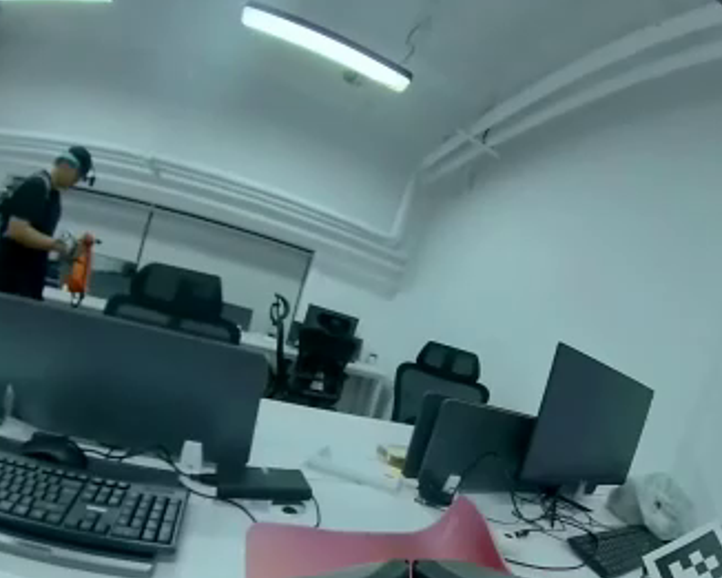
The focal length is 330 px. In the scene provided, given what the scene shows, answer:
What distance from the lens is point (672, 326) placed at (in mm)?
1082

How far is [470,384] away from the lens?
5.521 ft

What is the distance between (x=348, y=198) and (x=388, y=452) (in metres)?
2.956

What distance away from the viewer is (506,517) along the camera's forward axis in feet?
2.125

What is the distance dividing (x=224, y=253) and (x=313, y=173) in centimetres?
123.8

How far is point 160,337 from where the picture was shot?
0.585 metres

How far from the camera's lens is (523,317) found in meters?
1.966

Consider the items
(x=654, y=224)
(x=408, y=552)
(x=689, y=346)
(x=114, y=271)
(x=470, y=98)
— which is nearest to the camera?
(x=408, y=552)

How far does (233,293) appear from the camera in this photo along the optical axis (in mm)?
3649

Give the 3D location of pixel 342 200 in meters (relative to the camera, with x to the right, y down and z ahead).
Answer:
(-0.190, -0.879, 3.460)

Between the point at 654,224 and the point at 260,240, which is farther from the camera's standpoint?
the point at 260,240

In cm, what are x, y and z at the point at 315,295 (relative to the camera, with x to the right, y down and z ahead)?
(-50.2, 6.6, 380.0)

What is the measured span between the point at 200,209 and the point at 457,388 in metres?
3.155

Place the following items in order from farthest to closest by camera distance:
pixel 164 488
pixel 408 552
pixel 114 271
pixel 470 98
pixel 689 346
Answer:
pixel 114 271 → pixel 470 98 → pixel 689 346 → pixel 408 552 → pixel 164 488

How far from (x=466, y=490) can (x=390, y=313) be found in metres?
3.234

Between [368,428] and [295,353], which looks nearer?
[368,428]

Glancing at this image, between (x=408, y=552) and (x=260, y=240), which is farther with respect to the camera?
(x=260, y=240)

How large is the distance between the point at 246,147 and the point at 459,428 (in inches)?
129.87

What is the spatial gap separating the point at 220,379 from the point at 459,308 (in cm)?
233.4

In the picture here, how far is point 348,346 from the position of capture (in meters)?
2.862

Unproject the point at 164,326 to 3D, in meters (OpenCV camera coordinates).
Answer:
(-0.737, 0.106, 1.205)

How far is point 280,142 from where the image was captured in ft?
10.887

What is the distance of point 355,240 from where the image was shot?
3677 mm
